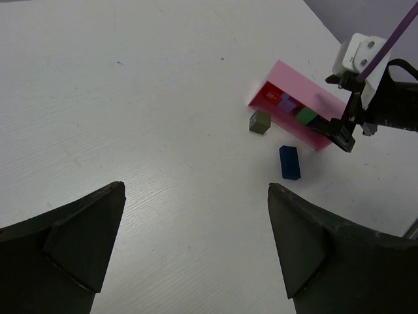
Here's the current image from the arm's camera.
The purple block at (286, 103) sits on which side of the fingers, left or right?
right

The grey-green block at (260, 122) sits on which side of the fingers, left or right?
right

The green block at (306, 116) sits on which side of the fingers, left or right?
right

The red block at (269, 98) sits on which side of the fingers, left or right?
right

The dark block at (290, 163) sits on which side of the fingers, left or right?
right

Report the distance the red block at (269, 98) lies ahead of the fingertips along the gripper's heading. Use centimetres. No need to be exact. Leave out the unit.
32

